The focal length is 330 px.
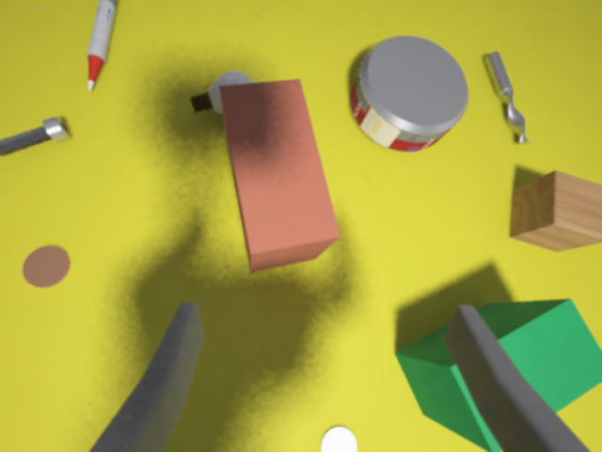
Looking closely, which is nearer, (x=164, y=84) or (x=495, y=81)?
(x=164, y=84)

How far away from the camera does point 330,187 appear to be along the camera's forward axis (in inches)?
9.64

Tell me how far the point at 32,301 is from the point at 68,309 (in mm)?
21

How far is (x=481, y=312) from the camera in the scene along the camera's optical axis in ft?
0.737

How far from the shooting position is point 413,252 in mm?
241

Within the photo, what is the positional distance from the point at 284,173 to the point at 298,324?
103 millimetres

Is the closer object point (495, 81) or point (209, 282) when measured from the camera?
point (209, 282)

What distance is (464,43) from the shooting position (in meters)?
0.303

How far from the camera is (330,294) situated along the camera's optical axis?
0.224 metres

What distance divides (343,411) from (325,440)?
0.019 m

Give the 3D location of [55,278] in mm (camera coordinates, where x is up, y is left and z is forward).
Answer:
(-32, 149, 200)

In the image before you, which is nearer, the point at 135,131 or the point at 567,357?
the point at 567,357

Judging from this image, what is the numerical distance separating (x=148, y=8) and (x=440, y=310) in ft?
1.058

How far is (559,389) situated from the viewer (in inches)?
6.41

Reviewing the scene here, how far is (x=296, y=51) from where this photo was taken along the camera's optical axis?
0.273 meters

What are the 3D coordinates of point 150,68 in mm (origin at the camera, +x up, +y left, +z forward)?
(119, 113, 249)

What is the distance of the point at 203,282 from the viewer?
0.214 m
